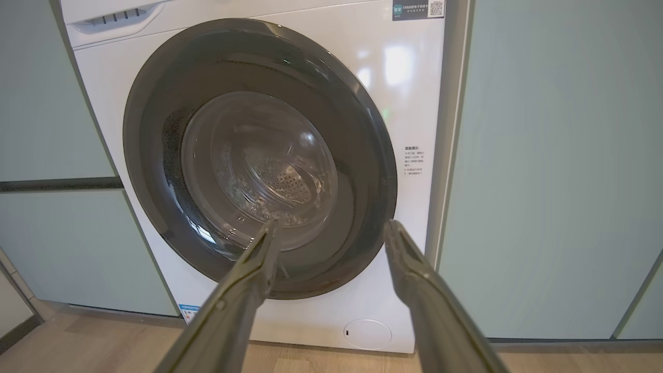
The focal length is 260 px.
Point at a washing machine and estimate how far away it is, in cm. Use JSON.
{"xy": [263, 97], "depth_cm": 41.6}
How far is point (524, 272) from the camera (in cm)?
49.5
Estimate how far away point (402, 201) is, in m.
0.45
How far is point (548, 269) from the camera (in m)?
0.49
